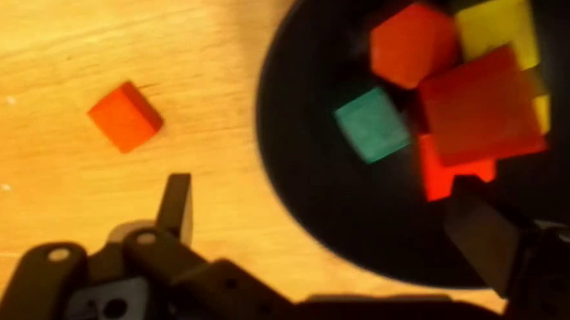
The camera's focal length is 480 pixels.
[request] To bring the dark red block located at [480, 107] to the middle of the view, should the viewport pan right or left?
[reply] right
[request] If the photo were rotated 180 degrees, which side of the teal block located at [371, 124] would the dark red block located at [480, 107] be on, left or right?
[reply] left
[request] Suppose a toy car drives from the teal block located at [371, 124] straight to the photo's right side. Does it have to cross the middle of the photo?
[reply] no
